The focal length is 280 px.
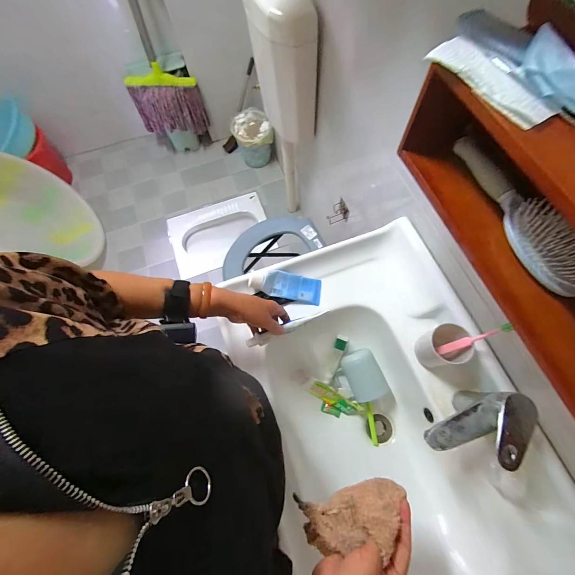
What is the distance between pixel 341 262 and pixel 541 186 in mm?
434

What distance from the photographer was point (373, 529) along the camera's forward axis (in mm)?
317

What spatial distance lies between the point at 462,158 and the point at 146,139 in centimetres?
214.7

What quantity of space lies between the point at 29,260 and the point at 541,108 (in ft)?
1.695

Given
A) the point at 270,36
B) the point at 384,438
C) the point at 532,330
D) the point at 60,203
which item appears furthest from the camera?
the point at 60,203

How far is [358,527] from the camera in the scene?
1.114 feet

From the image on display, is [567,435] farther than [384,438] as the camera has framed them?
No

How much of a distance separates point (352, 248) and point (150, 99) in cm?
157.8

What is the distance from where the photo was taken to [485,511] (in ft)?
1.708

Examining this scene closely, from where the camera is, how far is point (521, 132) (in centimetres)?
24.6

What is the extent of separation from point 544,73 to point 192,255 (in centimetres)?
167.6

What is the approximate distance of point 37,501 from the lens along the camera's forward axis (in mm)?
125

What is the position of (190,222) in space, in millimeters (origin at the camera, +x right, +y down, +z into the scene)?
(-599, -403, 1749)

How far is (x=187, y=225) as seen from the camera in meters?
1.741

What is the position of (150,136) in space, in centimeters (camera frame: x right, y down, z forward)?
(-93.3, -103.2, 192.6)

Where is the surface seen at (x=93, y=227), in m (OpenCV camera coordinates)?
(-1.089, -0.338, 1.583)

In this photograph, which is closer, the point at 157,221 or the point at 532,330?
the point at 532,330

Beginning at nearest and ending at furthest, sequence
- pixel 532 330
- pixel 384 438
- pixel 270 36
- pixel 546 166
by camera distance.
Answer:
pixel 546 166 < pixel 532 330 < pixel 384 438 < pixel 270 36

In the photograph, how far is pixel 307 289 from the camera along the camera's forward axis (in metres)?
0.638

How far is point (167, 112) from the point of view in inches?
62.76

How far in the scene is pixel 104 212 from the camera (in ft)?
5.870

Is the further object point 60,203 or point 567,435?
point 60,203

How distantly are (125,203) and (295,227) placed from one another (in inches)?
52.63
